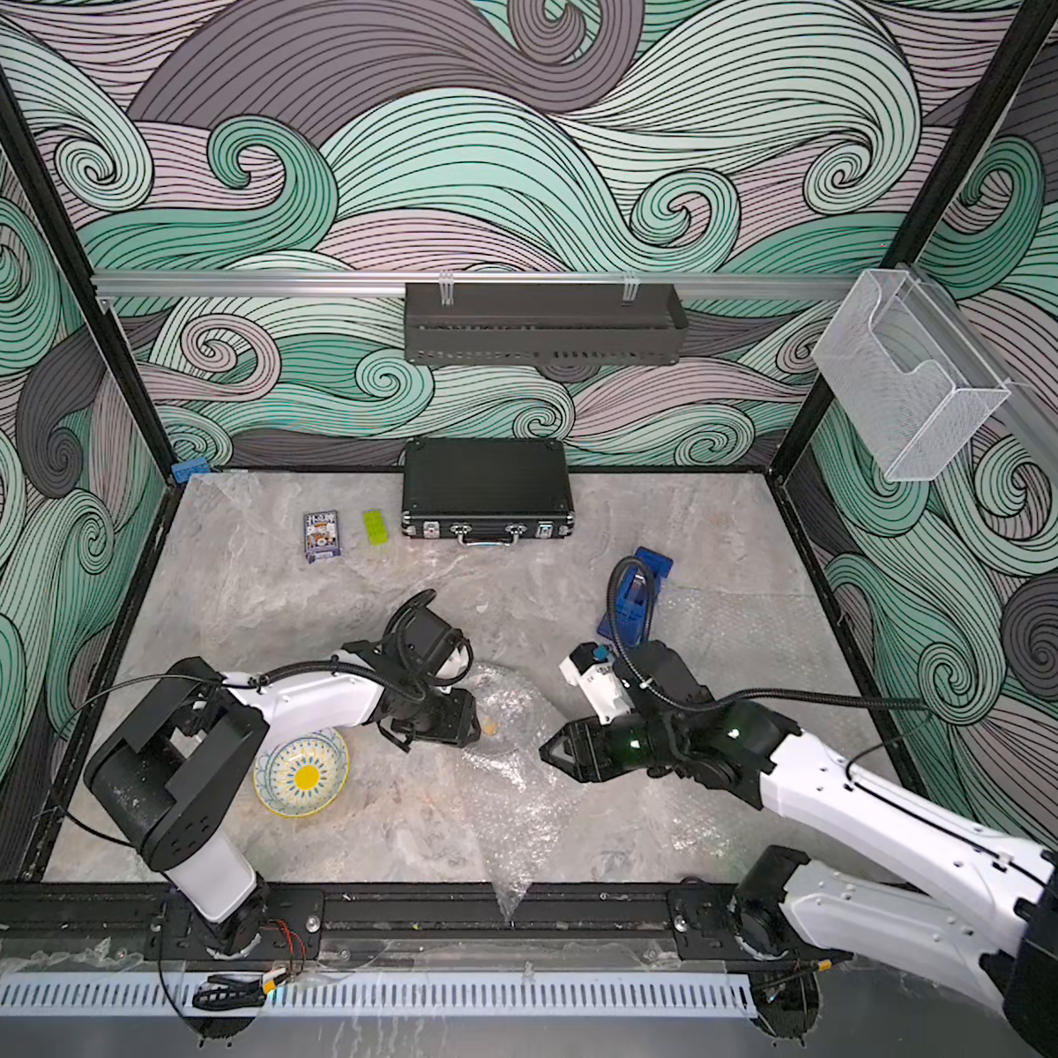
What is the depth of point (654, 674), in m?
0.614
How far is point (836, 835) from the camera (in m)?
0.517
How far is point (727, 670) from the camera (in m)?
0.969
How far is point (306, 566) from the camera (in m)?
1.101
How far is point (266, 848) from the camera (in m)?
0.809
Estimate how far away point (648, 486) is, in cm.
121.9
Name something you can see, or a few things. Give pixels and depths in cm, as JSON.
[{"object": "black hard case", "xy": [465, 488], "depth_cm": 114.6}, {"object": "yellow centre patterned bowl", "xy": [303, 778], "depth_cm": 85.7}, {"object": "blue playing cards box", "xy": [321, 528], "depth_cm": 112.5}, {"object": "green toy brick", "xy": [375, 524], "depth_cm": 113.8}, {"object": "blue toy brick", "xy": [183, 472], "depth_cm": 124.6}]
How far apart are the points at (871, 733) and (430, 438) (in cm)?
83.9
